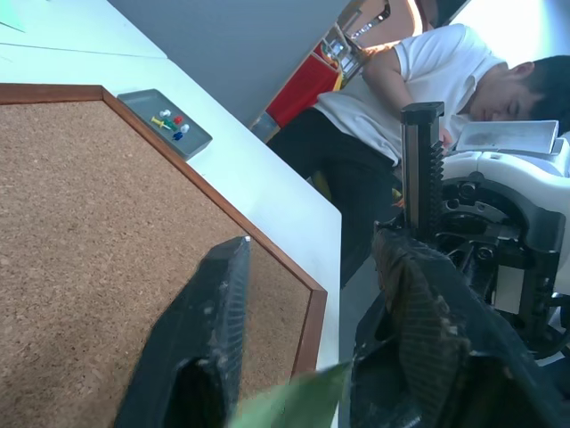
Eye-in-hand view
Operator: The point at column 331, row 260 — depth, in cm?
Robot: It's roughly 46.4 centimetres from the lens.
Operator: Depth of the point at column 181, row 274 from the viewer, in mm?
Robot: Maybe 233 millimetres.
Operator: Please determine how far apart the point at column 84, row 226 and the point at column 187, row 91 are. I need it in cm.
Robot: Somewhere around 40.1 centimetres.
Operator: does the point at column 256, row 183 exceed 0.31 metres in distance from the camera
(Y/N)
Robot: Y
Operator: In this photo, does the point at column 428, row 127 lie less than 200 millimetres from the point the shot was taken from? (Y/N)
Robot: Y
